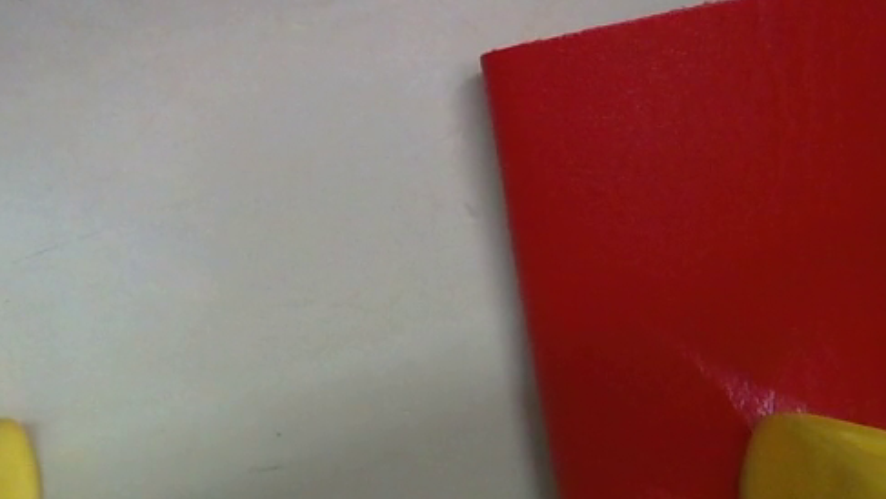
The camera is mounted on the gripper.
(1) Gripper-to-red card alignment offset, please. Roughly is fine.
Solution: Right: 5 cm, up: 3 cm
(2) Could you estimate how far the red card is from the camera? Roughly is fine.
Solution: Approximately 9 cm
